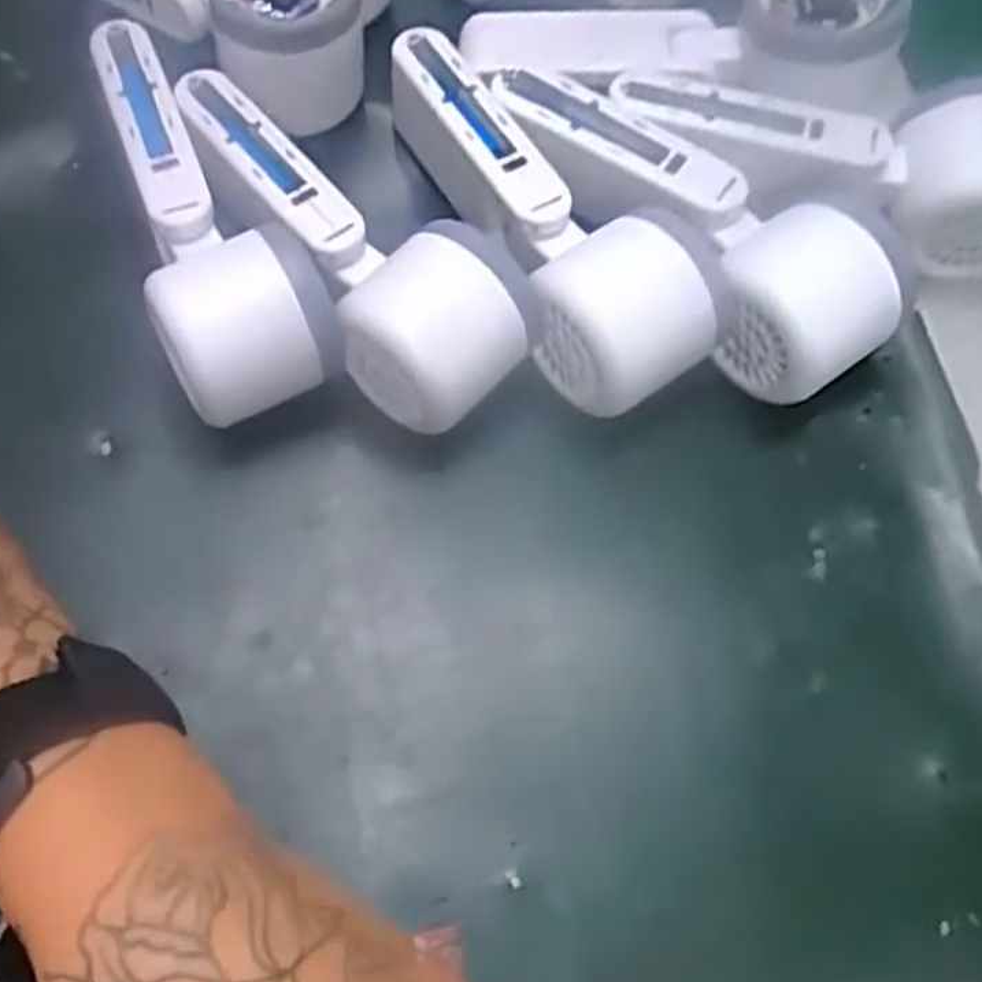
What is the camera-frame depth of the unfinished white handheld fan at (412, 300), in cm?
37.7
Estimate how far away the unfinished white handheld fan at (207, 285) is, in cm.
38.5
